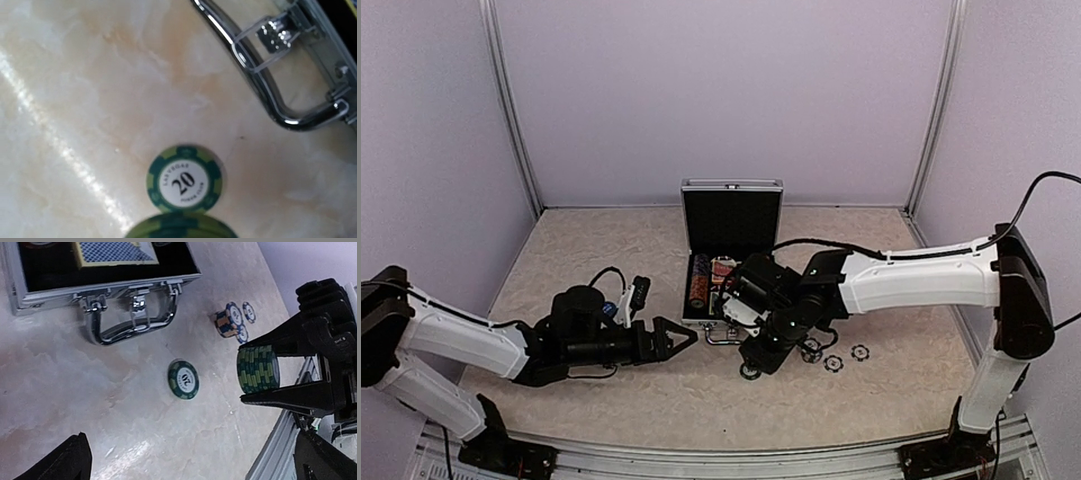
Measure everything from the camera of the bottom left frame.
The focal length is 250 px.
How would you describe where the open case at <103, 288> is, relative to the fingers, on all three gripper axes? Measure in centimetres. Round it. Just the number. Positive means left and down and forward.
[6, -3, 11]
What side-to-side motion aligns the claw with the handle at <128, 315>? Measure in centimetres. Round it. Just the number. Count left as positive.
6
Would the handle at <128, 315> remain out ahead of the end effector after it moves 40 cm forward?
no
